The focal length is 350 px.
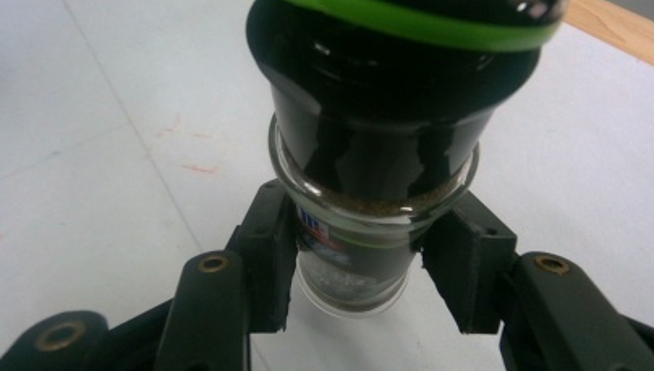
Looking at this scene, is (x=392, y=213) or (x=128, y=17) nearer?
(x=392, y=213)

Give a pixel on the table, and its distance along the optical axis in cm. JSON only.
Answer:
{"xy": [83, 112], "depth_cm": 21.2}

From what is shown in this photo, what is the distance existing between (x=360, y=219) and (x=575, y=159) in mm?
183

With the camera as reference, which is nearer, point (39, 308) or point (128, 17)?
point (39, 308)

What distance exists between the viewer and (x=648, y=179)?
0.594ft

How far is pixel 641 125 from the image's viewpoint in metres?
0.201

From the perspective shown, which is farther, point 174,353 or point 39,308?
point 39,308

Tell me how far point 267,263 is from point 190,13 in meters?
0.264

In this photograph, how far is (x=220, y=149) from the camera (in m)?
0.195

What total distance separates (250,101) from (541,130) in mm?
172

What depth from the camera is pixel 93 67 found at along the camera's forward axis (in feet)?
0.771

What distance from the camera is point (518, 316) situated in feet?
0.213

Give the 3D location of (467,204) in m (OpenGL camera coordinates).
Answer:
(0.033, -0.005, -0.084)

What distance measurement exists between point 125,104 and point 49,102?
48 millimetres

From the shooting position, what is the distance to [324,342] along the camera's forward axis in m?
0.141

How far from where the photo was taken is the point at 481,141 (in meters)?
0.196

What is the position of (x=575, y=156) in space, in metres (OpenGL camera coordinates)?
(0.135, 0.016, -0.190)

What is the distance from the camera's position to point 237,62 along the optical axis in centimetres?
23.7

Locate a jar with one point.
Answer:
(366, 234)
